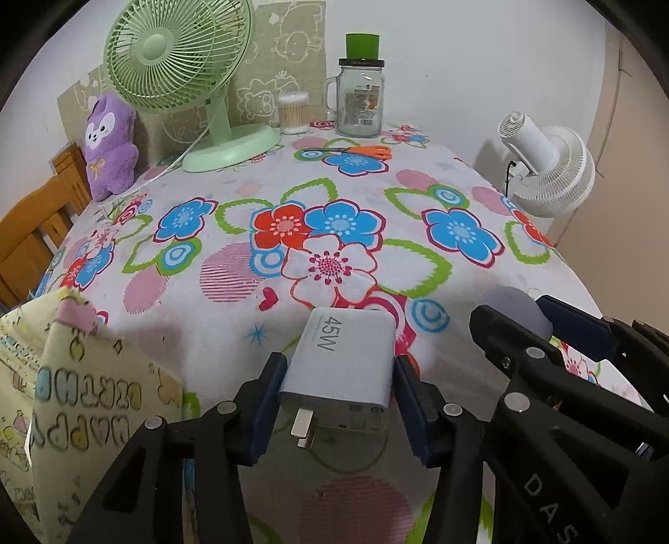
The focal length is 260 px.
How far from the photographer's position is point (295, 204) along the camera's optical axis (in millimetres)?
243

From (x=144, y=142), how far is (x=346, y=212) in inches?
19.13

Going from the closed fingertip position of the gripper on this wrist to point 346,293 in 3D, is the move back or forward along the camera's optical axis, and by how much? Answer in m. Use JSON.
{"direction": "forward", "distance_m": 0.044}

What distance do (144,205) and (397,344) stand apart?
1.192 feet

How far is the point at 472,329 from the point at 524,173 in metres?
0.623

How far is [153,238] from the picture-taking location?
8.74 inches

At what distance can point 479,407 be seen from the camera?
122mm

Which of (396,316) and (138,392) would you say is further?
(396,316)

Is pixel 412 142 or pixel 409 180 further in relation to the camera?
pixel 412 142

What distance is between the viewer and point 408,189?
260mm

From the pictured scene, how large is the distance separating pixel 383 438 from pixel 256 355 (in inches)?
3.43

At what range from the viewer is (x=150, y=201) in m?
0.275

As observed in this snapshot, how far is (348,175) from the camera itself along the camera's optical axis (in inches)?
10.93

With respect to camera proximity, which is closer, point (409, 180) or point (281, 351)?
point (281, 351)

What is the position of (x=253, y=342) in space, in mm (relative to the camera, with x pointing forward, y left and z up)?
(152, 52, -31)

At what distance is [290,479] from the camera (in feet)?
0.339

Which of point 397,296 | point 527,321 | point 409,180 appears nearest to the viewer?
point 527,321

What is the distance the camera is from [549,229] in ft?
2.877

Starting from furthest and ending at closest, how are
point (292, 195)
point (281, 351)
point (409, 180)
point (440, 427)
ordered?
point (409, 180) → point (292, 195) → point (281, 351) → point (440, 427)

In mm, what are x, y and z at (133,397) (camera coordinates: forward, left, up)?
(77, 87, -45)

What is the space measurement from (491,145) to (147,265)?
834 millimetres

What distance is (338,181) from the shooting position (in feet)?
0.885

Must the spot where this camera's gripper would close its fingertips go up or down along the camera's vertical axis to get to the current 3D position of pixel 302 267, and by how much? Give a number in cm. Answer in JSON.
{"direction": "up", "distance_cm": 5.3}

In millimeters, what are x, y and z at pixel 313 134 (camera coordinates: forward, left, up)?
(380, 40, 269)

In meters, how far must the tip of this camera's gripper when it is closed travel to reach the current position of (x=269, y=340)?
0.047

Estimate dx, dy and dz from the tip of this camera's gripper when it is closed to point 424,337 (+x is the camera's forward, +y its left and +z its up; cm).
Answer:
(2.2, -5.5, 0.7)

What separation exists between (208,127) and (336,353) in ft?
1.281
